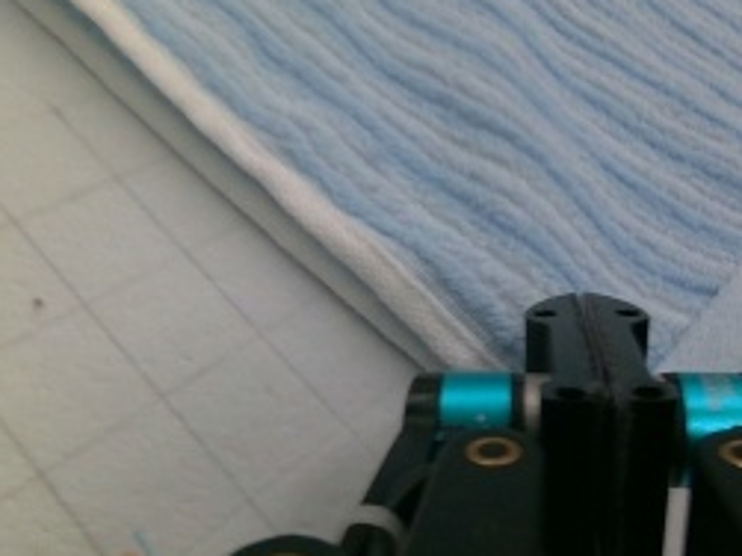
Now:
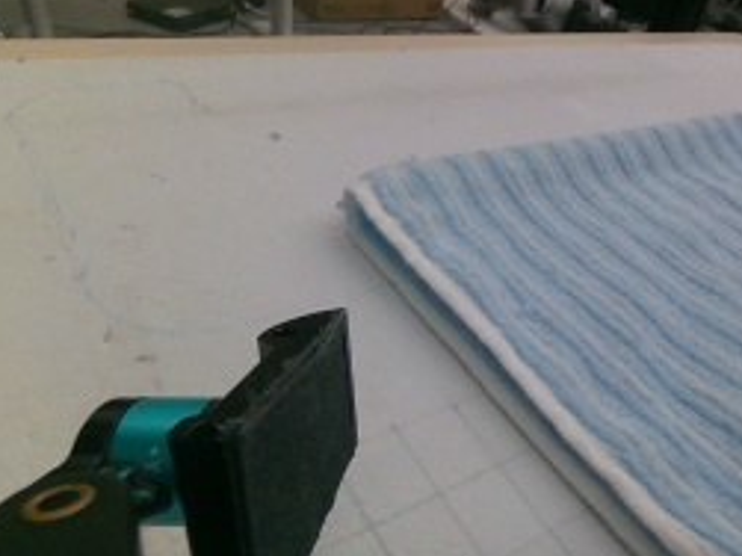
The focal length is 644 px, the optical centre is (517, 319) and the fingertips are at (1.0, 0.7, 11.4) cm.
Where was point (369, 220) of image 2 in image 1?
out of view
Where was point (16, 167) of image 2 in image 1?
out of view
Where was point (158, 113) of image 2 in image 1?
out of view
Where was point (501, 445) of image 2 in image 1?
[124, 154]
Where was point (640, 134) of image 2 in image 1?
out of view
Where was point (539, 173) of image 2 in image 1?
out of view
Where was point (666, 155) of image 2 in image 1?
out of view
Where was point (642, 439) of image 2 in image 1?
[319, 123]
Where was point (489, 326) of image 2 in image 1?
out of view
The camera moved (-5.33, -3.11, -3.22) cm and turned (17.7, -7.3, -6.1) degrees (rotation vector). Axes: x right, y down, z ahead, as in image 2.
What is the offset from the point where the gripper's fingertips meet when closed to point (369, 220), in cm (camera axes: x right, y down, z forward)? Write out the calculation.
Match in image 1: out of view, so can't triangulate
Depth ≈ 23.3 cm
Right of the camera = (x − centre x) × depth ÷ focal length = (369 − 517) × 23.3 ÷ 644 = -5.4 cm
Down from the camera = (y − centre y) × depth ÷ focal length = (220 − 319) × 23.3 ÷ 644 = -3.6 cm
From the fingertips = (right, down, depth) − fingertips = (-5.4, -3.6, 23.3) − (1.0, 0.7, 11.4) = (-6.4, -4.3, 11.9) cm
Would closing now pinch that exact spot? no
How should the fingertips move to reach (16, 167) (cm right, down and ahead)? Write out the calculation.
Match in image 1: out of view, so can't triangulate
Depth ≈ 23.3 cm
Right of the camera ≈ -18.4 cm
Down from the camera ≈ -5.6 cm
From the fingertips = (right, down, depth) − fingertips = (-18.4, -5.6, 23.3) − (1.0, 0.7, 11.4) = (-19.4, -6.3, 11.9) cm
Would closing now pinch that exact spot? no
